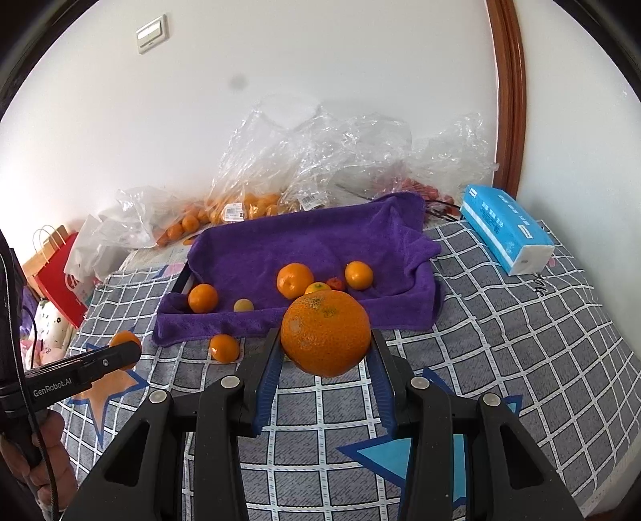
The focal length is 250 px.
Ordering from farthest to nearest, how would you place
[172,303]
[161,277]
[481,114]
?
[481,114]
[161,277]
[172,303]

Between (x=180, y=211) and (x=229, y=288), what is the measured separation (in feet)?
0.911

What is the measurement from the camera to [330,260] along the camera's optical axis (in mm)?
334

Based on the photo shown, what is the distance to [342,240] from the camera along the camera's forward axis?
37.2 cm

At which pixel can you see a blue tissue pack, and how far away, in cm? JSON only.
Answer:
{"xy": [507, 228], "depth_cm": 25.5}

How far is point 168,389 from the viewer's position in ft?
0.689

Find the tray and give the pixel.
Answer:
[280,321]

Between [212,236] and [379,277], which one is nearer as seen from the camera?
[379,277]

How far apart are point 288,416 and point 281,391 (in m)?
0.027

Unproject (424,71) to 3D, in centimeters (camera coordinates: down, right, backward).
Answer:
(-42.6, 20.9, -35.7)

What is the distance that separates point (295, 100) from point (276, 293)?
1.280 feet

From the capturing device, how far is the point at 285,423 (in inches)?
7.31

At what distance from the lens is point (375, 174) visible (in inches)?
14.92

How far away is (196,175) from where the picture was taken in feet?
1.641

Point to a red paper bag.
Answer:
(59,275)

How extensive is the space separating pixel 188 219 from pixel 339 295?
490 millimetres

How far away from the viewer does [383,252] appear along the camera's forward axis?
1.109 feet

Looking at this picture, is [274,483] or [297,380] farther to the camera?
[297,380]

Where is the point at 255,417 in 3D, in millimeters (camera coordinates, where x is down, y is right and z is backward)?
(45, -22, -65)

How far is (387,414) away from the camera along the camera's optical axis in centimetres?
7.0
